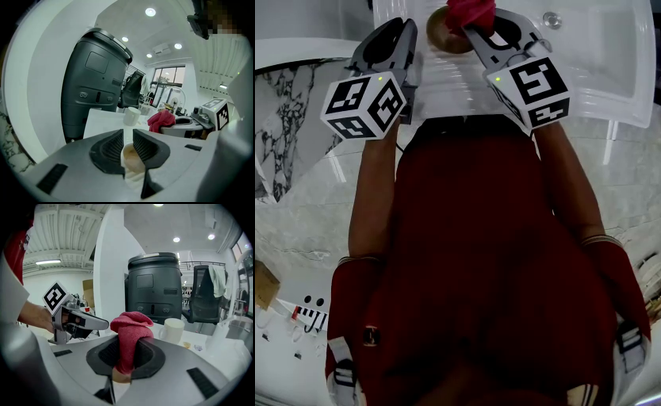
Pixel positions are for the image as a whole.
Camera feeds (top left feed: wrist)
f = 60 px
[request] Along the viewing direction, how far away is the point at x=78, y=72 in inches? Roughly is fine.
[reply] 12
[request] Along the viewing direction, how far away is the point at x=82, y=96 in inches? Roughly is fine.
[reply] 15
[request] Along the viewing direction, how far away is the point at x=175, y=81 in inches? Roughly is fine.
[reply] 163
